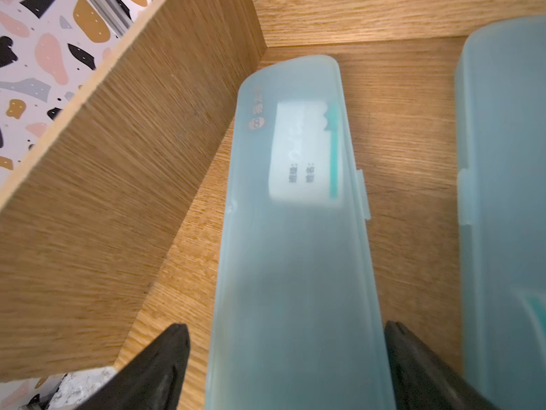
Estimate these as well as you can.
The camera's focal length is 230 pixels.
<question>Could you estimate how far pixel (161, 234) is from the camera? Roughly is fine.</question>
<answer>146 mm</answer>
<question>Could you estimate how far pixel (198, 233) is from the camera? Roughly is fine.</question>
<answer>151 mm</answer>
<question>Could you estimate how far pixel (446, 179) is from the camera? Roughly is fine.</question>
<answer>115 mm</answer>
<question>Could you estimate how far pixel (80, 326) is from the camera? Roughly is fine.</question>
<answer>116 mm</answer>
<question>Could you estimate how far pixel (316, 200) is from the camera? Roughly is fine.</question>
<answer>110 mm</answer>
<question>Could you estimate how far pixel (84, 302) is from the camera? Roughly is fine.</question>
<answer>116 mm</answer>
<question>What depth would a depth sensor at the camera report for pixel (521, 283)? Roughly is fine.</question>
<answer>77 mm</answer>
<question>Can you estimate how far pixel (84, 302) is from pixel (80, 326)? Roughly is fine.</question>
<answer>11 mm</answer>
